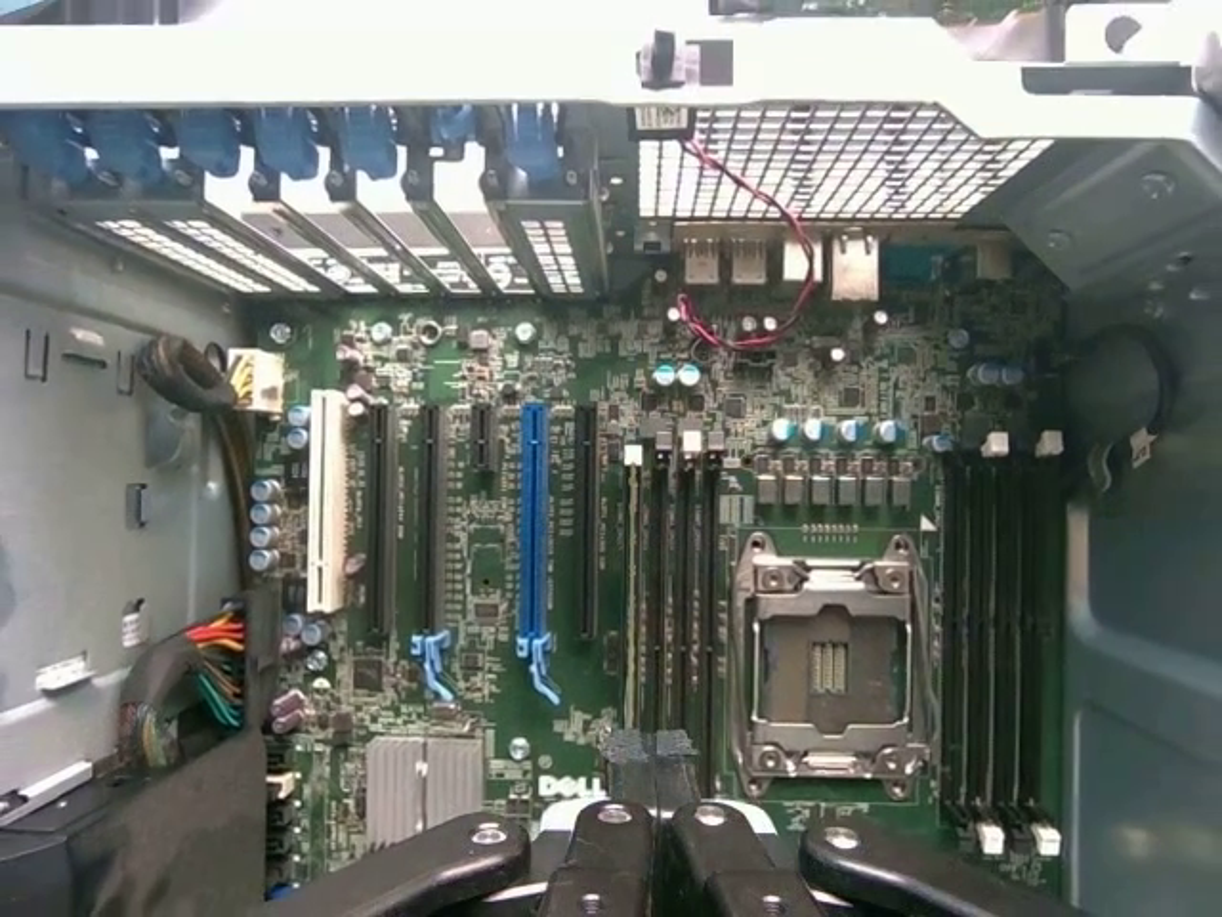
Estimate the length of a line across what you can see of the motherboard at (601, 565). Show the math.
Physical size ~ 31.7 cm
Endpoints: (252, 563), (1058, 569)
Size in pixels = sqrt((1058 - 252)**2 + (569 - 563)**2) = 806 px
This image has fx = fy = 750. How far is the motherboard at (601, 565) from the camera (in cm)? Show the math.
Distance = focal length * physical size / size in pixels = 750 * 31.7 / 806 = 29.5 cm
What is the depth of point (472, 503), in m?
0.302
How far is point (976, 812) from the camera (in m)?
0.284
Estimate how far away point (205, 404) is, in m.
0.252
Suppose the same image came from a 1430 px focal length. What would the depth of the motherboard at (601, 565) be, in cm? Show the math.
Distance = focal length * physical size / size in pixels = 1430 * 31.7 / 806 = 56.2 cm
